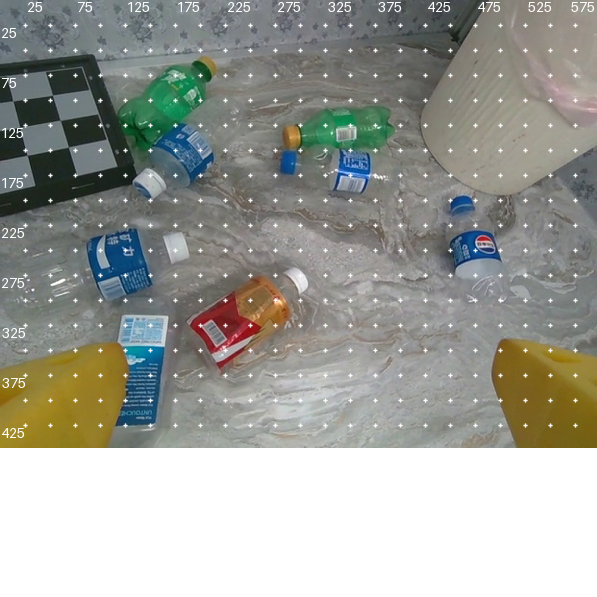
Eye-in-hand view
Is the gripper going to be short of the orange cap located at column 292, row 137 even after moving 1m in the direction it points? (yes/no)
no
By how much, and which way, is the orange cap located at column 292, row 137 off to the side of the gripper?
It's 0.02m left.
